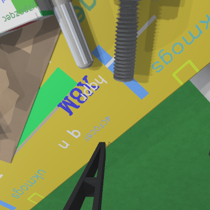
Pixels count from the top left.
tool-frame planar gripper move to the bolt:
Left: 0.4 inches; up: 1.1 inches
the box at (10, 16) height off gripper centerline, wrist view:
Up: 1.9 inches
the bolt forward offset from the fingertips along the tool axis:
3.8 inches
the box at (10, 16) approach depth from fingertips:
3.8 inches
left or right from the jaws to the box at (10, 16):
Left
